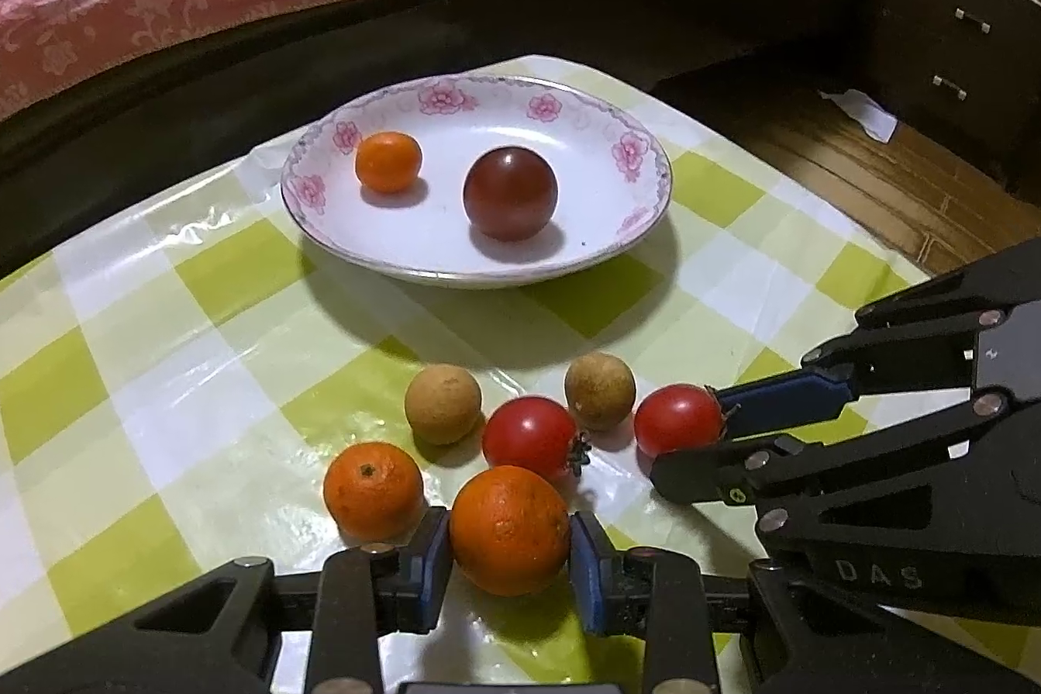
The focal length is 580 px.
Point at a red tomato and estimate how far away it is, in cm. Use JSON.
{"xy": [677, 420], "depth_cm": 17.3}
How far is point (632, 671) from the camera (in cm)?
14.9
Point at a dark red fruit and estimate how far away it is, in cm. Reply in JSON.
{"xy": [511, 193], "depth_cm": 22.8}
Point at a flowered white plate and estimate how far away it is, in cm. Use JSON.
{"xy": [474, 274], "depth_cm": 19.6}
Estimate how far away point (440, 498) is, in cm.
18.2
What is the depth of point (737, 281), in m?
0.251
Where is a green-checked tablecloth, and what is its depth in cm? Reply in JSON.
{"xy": [118, 347], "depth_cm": 20.8}
